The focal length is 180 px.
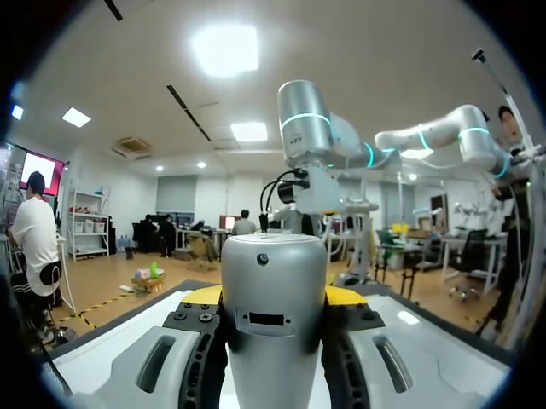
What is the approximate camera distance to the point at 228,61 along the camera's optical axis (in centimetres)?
133.8

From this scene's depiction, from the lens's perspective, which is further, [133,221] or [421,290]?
[133,221]

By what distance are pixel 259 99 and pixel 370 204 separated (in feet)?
6.444

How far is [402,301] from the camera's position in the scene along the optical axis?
356 millimetres

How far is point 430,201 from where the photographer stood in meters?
3.820

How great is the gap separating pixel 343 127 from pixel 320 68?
5.968 ft

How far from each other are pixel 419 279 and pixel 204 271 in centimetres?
404.8

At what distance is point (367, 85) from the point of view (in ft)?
5.323

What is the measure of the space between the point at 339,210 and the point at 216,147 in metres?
3.903

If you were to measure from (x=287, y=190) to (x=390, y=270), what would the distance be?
387.1 cm

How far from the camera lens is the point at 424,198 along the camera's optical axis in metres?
3.847

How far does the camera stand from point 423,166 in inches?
131.95

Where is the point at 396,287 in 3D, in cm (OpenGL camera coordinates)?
(180.8, -117.1, -214.0)

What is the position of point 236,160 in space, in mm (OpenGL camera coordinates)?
(-996, 1230, -4226)

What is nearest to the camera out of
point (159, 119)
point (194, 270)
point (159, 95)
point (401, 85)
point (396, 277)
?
point (401, 85)

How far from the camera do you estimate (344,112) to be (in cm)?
229.3

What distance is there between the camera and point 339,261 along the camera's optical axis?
177.99 inches

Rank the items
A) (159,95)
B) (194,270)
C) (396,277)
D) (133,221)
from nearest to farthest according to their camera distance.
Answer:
(159,95) < (396,277) < (194,270) < (133,221)

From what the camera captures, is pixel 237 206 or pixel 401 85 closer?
pixel 401 85

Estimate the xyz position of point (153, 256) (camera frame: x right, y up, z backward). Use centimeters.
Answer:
(-313.4, -117.0, -370.9)

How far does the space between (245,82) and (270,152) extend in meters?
2.086

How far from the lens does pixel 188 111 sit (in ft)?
7.276

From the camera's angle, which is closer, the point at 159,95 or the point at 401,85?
the point at 401,85
